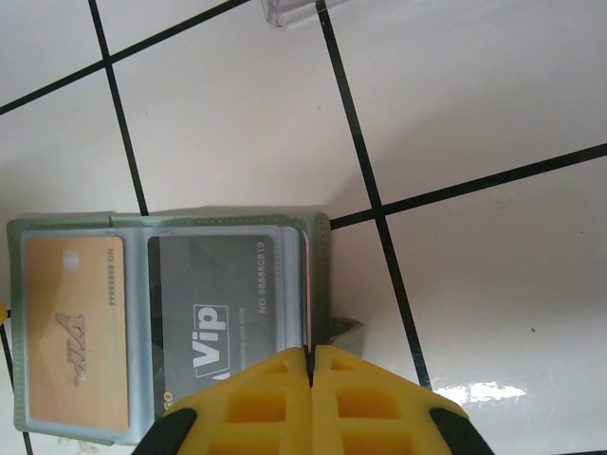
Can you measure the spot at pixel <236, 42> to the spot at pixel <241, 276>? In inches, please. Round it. 4 inches
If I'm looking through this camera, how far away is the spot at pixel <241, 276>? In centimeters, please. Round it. 14 centimeters
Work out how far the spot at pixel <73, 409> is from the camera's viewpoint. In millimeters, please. 171 millimeters
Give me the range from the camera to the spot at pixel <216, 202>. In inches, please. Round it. 6 inches
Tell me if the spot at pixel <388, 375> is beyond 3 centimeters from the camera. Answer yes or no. yes
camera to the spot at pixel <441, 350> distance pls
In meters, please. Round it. 0.14 meters
